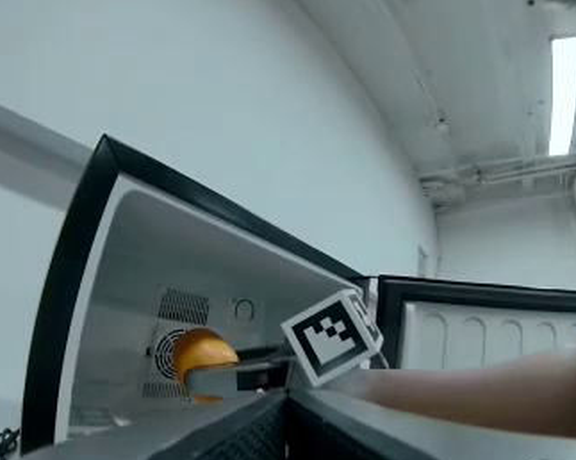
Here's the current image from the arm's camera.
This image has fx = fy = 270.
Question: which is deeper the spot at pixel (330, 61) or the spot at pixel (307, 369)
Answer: The spot at pixel (330, 61).

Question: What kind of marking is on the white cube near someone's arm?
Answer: a black and white square-coded marker

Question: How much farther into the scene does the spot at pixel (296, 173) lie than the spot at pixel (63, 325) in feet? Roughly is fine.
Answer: Approx. 4 feet.

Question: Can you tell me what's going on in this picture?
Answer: A round orange item is held by a gripping tool inside an open, fridge-like box with a dark rim, while a bare arm reaches in from the right beside a cube with a printed marker.

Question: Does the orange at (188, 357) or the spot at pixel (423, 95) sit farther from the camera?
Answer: The spot at pixel (423, 95).

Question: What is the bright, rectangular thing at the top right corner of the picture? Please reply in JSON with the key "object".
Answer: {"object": "ceiling light"}

